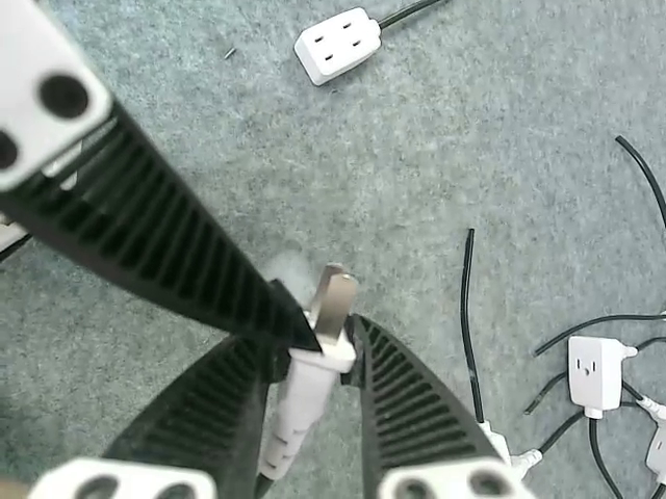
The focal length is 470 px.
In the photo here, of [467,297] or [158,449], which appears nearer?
[158,449]

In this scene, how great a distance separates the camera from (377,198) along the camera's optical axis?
1.046 feet

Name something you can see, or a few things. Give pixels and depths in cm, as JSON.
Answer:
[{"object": "two-prong plug", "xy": [331, 296], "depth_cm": 11.7}]

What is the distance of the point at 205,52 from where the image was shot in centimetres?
28.8

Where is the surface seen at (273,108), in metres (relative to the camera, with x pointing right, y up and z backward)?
(-0.045, 0.090, -0.300)

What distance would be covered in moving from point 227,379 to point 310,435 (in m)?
0.205

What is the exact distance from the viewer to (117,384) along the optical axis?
252 mm

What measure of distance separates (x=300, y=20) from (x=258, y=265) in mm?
166

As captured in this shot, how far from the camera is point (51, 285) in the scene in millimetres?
246

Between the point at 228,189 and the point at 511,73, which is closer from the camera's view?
the point at 228,189

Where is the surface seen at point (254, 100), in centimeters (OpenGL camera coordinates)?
(-5.6, 9.5, -29.6)

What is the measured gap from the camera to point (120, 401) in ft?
0.826

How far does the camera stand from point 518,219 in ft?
1.183

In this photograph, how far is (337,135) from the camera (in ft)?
1.029

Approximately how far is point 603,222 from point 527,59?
0.148 meters

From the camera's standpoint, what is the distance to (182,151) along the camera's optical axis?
277mm

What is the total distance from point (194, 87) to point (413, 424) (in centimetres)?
25.5

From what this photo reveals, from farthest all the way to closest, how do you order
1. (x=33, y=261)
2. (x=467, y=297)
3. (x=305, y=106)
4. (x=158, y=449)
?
(x=467, y=297) > (x=305, y=106) > (x=33, y=261) > (x=158, y=449)
